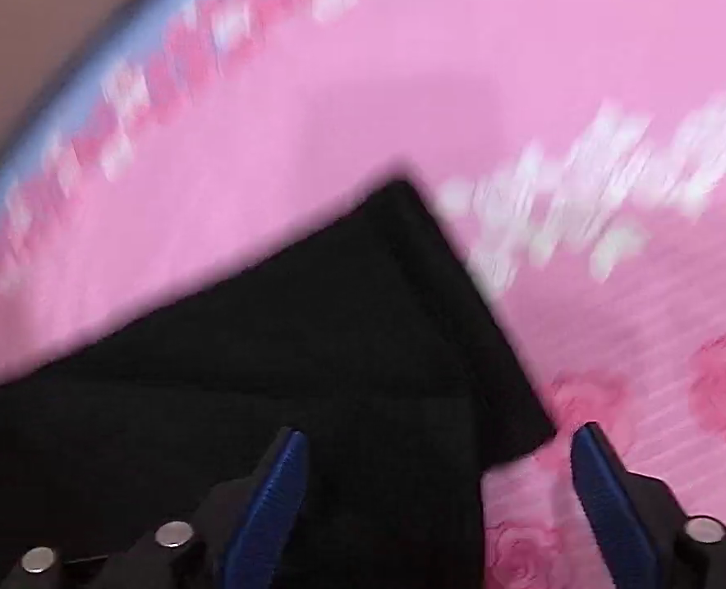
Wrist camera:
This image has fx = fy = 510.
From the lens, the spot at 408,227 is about 202 millimetres away.
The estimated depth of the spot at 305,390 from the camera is 201 millimetres.
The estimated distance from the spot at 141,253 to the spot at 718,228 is 300 millimetres.
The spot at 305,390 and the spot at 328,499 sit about 45 millimetres from each other.
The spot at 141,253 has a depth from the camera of 290 millimetres.
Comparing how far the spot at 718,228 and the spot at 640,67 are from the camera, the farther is the spot at 640,67.
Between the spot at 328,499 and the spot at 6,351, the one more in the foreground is the spot at 328,499.
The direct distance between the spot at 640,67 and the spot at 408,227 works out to 127 millimetres.
